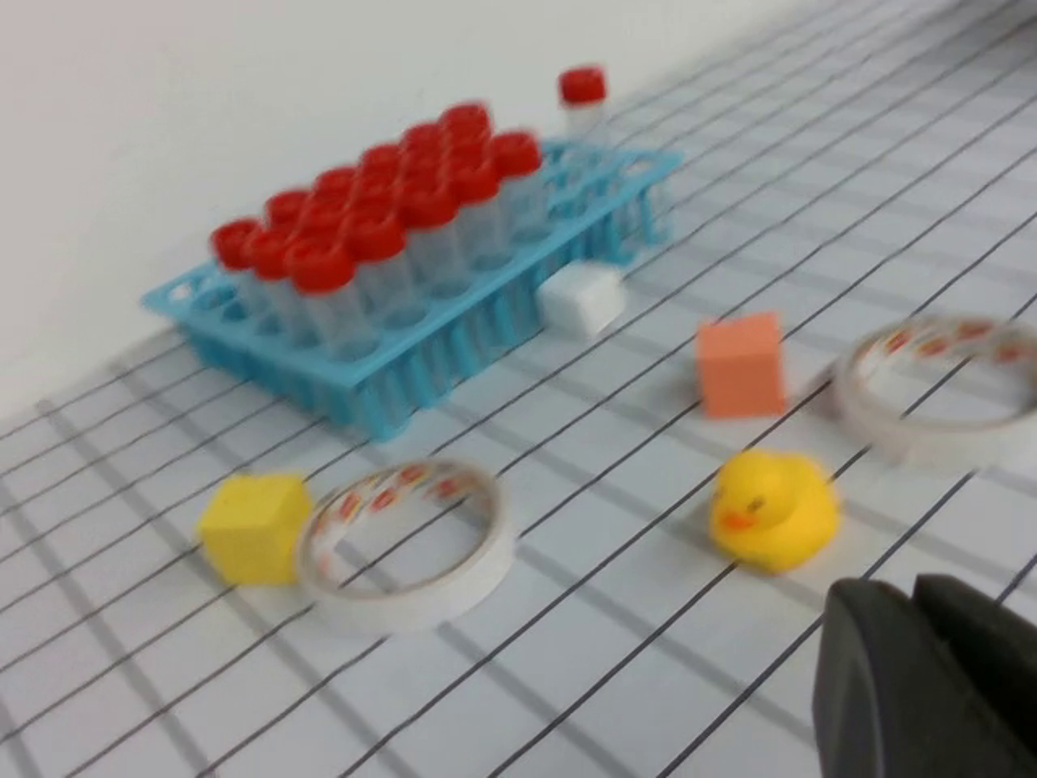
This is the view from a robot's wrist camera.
Would a hand coming straight in from the left edge of the frame pass the white cube at <580, 299>'s horizontal position before reaching the yellow duck at <775, 503>'s? Answer: Yes
With y measured upward from the image's bottom edge, is the y of the yellow cube at <253, 519> less than the y of the white cube at <580, 299>? Answer: Yes
If the yellow duck at <775, 503> is the target, which direction of camera turn would worsen the aim, left or right? Answer: Left
